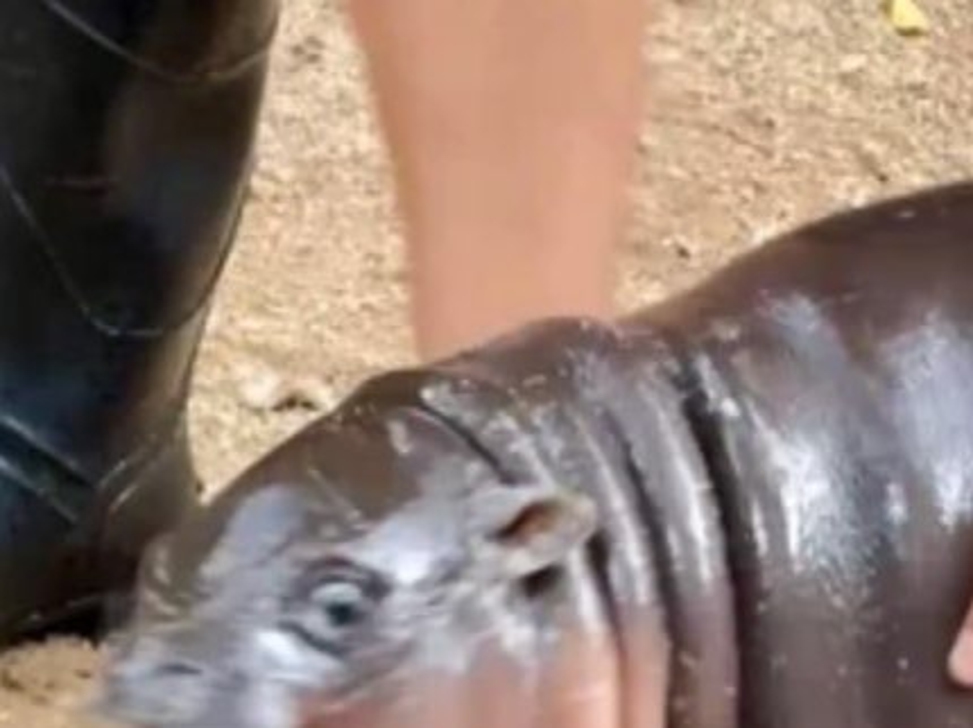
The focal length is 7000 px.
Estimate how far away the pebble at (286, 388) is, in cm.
348.9
